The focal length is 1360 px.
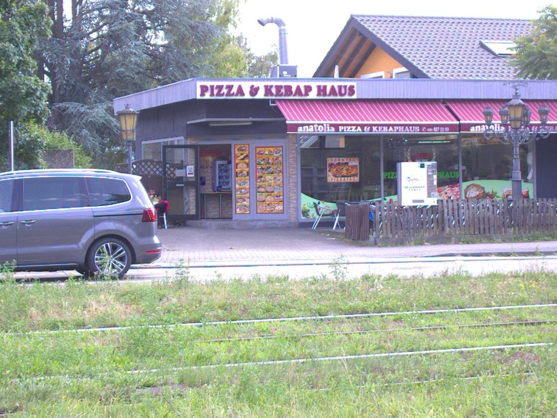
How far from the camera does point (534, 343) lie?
11976 mm

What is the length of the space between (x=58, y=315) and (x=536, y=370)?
18.9 feet

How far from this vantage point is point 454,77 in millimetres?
43240

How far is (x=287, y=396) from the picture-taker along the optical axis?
8.34m

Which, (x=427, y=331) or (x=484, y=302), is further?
(x=484, y=302)

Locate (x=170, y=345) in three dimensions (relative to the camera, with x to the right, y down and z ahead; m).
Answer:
(-0.90, 1.12, 11.31)

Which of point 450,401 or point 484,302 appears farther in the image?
point 484,302

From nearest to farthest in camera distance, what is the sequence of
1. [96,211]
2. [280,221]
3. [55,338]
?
1. [55,338]
2. [96,211]
3. [280,221]

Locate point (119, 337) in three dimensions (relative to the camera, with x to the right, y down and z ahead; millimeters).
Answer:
(-1506, 1205, 12919)

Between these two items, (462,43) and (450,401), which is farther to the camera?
(462,43)

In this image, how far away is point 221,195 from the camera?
39471mm

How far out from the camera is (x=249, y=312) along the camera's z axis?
14.8 meters

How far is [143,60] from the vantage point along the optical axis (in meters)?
58.9

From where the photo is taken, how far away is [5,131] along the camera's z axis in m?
31.2

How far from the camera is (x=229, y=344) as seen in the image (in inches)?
478

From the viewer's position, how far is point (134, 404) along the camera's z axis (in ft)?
27.0

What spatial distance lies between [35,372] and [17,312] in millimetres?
3576

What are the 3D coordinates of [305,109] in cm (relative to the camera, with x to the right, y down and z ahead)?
(68, -253, 3499)

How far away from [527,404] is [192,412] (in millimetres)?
1943

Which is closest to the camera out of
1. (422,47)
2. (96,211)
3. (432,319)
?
(432,319)

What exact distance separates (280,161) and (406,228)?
618cm

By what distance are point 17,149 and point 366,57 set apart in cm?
2245

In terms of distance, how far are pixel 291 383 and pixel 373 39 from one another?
41673 millimetres
